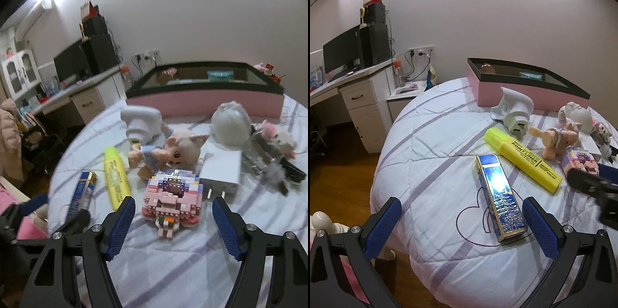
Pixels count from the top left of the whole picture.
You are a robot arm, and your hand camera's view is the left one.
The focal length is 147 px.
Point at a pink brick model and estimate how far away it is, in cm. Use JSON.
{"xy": [172, 200], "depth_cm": 11.0}
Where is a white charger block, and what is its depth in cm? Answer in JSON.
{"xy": [221, 171], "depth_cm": 13.1}
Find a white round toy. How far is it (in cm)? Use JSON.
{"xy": [230, 125], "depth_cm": 14.4}
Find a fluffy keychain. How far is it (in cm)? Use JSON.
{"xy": [276, 145], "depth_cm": 12.8}
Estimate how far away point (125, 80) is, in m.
1.169
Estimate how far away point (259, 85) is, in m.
0.178
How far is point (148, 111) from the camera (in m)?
0.185
